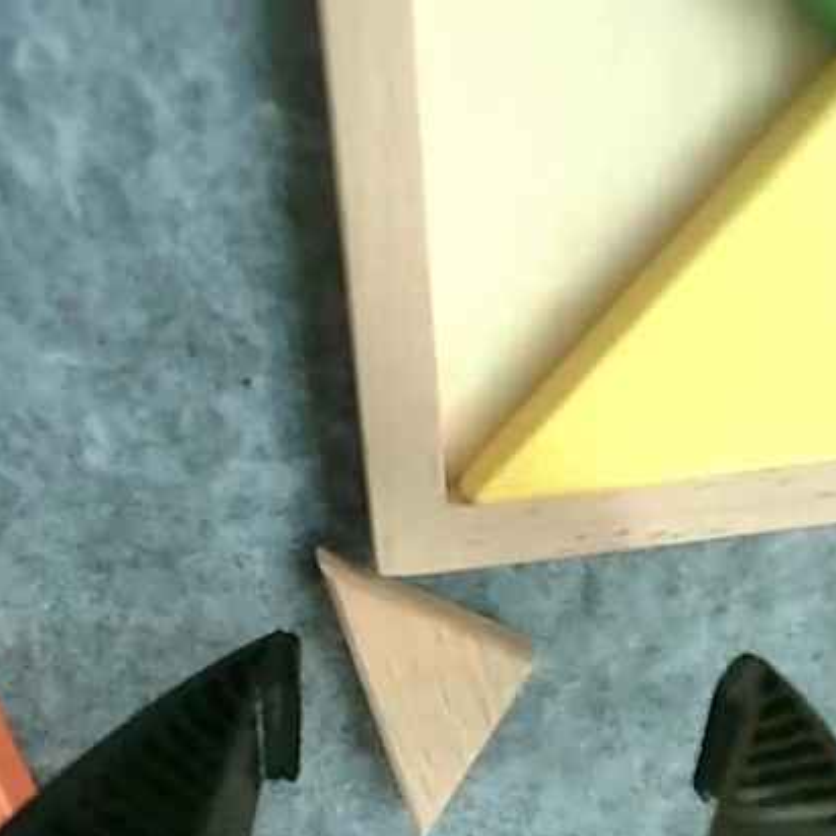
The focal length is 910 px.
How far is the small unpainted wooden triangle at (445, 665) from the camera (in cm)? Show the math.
Physical size ≈ 2.4 cm
Edge pixels: (366, 694), (524, 637)
Apparent size = √((524 - 366)² + (694 - 637)²) = 168 px
Distance from the camera = focal length · physical size / apparent size = 910 · 2.4 / 168 = 13.0 cm
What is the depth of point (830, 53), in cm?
10.8
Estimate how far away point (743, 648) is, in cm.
14.1
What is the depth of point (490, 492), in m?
0.117
